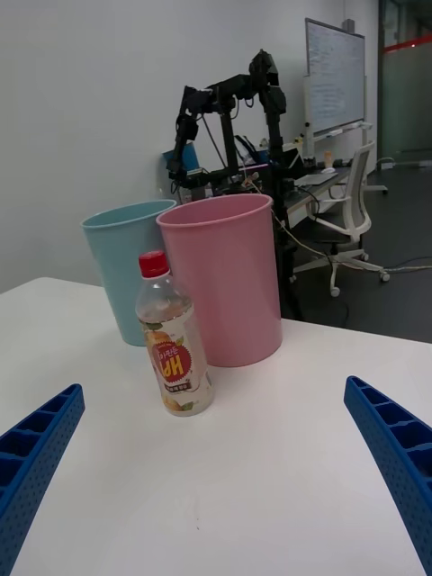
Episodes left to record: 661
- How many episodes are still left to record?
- There are 661 episodes left to record.
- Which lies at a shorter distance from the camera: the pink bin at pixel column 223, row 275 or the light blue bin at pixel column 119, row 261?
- The pink bin.
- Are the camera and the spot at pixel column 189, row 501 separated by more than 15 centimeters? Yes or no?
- Yes.
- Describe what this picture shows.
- A plastic drink bottle stands on a white table in front of a pink bin and a light blue bin, with black robotic equipment, an office chair and a whiteboard in the room behind.
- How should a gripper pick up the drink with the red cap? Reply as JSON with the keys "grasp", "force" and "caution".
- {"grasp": "close on both sides of the body around the label", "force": "gentle to moderate", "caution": "keep it upright and avoid knocking the containers behind it"}
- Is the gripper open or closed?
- Open, with its fingers wide apart.
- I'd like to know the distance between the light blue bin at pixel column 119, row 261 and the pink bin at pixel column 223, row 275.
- 18.6 centimeters.
